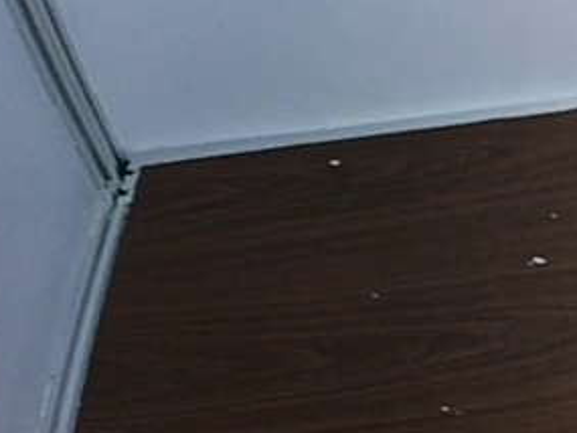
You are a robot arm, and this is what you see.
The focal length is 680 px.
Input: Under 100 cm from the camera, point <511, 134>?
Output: yes
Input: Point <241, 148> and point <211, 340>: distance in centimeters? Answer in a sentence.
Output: The vector from point <241, 148> to point <211, 340> has a length of 22.2 cm.
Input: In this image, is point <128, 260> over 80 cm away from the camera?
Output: no
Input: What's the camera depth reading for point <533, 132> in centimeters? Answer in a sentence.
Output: Looking through the camera, point <533, 132> is about 59.0 cm away.
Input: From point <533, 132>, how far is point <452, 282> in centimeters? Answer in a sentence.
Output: The segment joining point <533, 132> and point <452, 282> has a length of 18.5 cm.
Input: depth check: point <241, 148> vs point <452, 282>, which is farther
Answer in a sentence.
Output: Looking at point <241, 148> and point <452, 282>, the one further back is point <241, 148>.
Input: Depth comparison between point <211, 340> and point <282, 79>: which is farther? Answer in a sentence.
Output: For point <211, 340> versus point <282, 79>, the deeper object is point <282, 79>.
